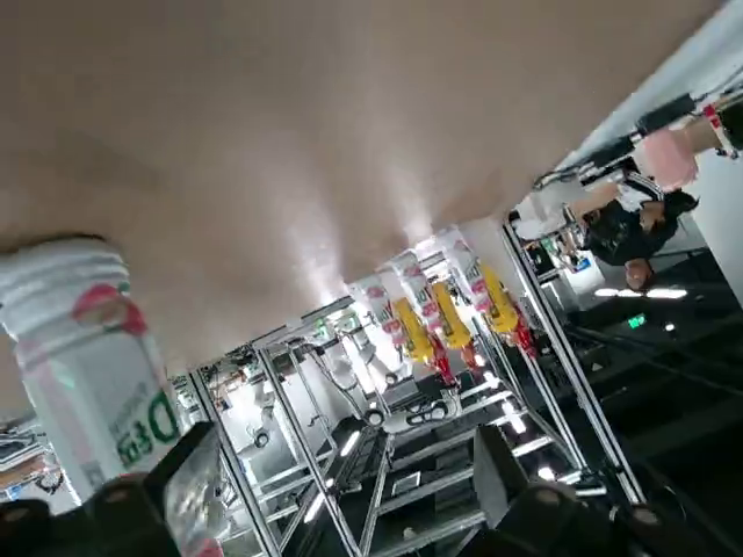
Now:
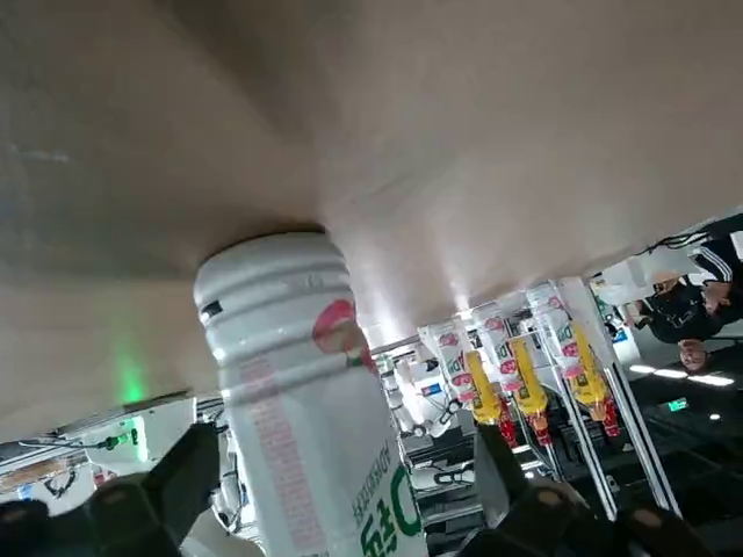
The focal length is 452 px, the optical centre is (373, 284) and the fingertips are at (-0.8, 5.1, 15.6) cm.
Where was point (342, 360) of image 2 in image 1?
[99, 329]
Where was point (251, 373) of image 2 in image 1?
[28, 346]
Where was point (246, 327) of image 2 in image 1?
[20, 316]
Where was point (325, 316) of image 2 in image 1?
[84, 299]
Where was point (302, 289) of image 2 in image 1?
[60, 282]
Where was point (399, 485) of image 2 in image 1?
[155, 409]
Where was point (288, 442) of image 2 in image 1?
[59, 391]
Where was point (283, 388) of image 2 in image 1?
[50, 354]
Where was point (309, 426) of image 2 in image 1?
[72, 378]
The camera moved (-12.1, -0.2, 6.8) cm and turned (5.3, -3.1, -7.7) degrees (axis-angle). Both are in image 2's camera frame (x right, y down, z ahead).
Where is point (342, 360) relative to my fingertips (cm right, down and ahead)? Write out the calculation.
In image 1: (99, 329)
Lens distortion: small
With the camera's turn undone = (99, 329) rotated by (-5.3, 3.1, 7.7) degrees = (123, 335)
Shift in x = 123 − 342 = -219 px
Pixels from centre = 123 − 373 = -250 px
Depth = (focal length × move right − pixels from centre × move ahead) / shift = (452 × (-12.1) − (-250) × 6.8) / (-219) = (-5469.2 − (-1700)) / (-219) = -3769.2 / (-219) = 17.2 cm
Right of the camera = (x − centre x) × depth / focal length = (342 − 373) × 17.2 / 452 = -1.2 cm
Down from the camera = (y − centre y) × depth / focal length = (360 − 284) × 17.2 / 452 = 2.9 cm
From the fingertips = (right, down, depth) − fingertips = (-1.2, 2.9, 17.2) − (-0.8, 5.1, 15.6) = (-0.4, -2.2, 1.6) cm
Between the fingers? no
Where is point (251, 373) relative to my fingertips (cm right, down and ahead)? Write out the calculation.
In image 1: (28, 346)
Lens distortion: small
With the camera's turn undone = (28, 346) rotated by (-5.3, 3.1, 7.7) degrees = (54, 342)
Shift in x = 54 − 251 = -197 px
Pixels from centre = 54 − 373 = -319 px
Depth = (focal length × move right − pixels from centre × move ahead) / shift = (452 × (-12.1) − (-319) × 6.8) / (-197) = (-5469.2 − (-2169.2)) / (-197) = -3300 / (-197) = 16.8 cm
Right of the camera = (x − centre x) × depth / focal length = (251 − 373) × 16.8 / 452 = -4.5 cm
Down from the camera = (y − centre y) × depth / focal length = (373 − 284) × 16.8 / 452 = 3.3 cm
From the fingertips = (right, down, depth) − fingertips = (-4.5, 3.3, 16.8) − (-0.8, 5.1, 15.6) = (-3.7, -1.8, 1.2) cm
Between the fingers? maybe
